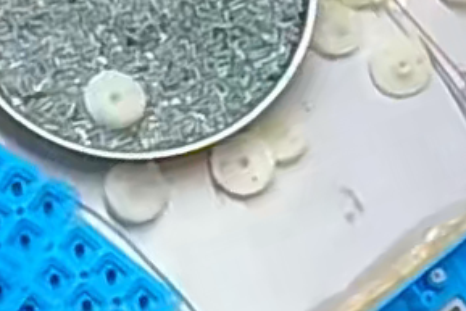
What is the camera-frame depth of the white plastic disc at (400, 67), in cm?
36.7
